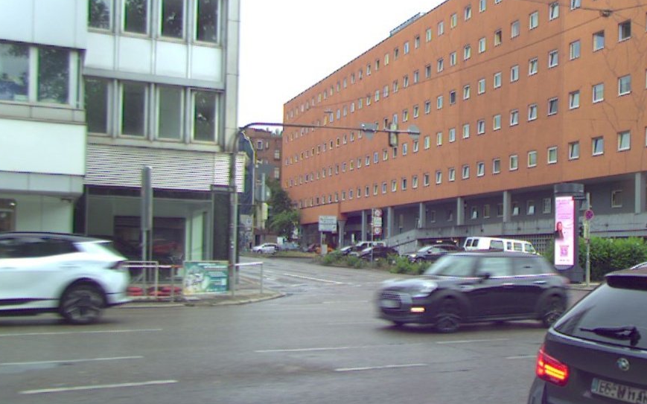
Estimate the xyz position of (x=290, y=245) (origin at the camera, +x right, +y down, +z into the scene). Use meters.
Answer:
(-3.47, 4.58, 78.98)

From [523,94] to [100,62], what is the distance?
46.5 metres

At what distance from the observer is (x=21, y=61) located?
25168 mm

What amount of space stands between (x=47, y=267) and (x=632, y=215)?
4666 cm

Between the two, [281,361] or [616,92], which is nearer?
[281,361]

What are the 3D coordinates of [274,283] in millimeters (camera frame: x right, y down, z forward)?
(-1805, 2936, 27398)

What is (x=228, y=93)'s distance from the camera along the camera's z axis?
1073 inches

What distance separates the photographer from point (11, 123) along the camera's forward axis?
2139 centimetres

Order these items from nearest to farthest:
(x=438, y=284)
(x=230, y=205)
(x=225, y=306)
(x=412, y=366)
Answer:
(x=412, y=366) < (x=438, y=284) < (x=225, y=306) < (x=230, y=205)

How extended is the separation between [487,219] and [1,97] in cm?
5329

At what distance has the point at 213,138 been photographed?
27.4 meters

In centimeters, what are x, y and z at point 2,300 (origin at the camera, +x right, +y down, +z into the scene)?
(-556, 166, 1302)

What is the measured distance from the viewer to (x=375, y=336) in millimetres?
11222

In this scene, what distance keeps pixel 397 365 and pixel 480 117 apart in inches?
2564

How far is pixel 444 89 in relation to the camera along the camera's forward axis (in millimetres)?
78247

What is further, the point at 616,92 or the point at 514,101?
the point at 514,101

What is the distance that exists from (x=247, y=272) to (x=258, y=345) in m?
26.2

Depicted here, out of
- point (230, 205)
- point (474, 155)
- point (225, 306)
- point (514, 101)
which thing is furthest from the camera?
point (474, 155)

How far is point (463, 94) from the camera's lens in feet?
245

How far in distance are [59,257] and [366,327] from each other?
18.7 feet

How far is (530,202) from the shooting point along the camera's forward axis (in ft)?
223

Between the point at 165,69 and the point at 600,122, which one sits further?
the point at 600,122

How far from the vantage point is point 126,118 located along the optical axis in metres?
32.2
